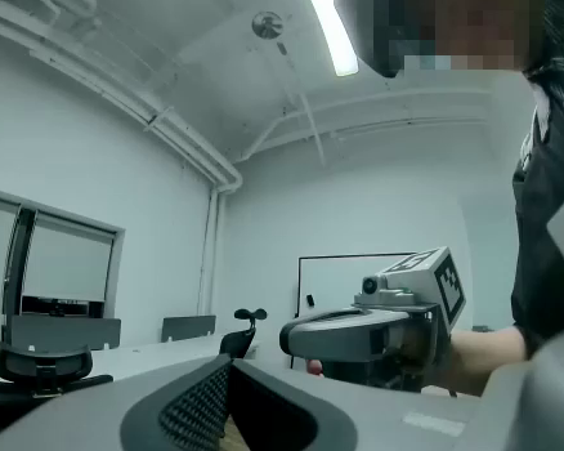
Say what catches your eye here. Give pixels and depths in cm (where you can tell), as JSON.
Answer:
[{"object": "long white table", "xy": [135, 356], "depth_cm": 94.2}, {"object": "whiteboard", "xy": [347, 281], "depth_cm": 187.8}, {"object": "black office chair", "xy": [39, 373]}]

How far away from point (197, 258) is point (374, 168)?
2.491 m

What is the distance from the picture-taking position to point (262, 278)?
2.321 meters

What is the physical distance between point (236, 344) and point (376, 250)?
1.749m

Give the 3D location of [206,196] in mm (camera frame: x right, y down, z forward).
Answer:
(-1024, -431, 2583)

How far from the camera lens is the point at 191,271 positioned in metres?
2.071

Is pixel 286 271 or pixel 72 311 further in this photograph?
pixel 286 271

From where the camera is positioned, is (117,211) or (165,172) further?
(165,172)

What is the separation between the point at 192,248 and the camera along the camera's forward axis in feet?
7.092

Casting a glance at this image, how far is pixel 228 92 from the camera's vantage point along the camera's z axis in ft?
7.290

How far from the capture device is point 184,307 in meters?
1.870

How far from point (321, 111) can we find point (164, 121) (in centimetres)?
193.7

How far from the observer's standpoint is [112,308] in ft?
3.603

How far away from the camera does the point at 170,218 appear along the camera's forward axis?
6.216 ft

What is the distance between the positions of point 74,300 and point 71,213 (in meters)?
0.838

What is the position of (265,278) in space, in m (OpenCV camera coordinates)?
(-0.182, 0.646, 2.309)

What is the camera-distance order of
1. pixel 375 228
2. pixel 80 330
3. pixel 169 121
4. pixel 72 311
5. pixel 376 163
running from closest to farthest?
1. pixel 80 330
2. pixel 72 311
3. pixel 169 121
4. pixel 375 228
5. pixel 376 163

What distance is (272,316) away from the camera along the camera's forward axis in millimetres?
2124
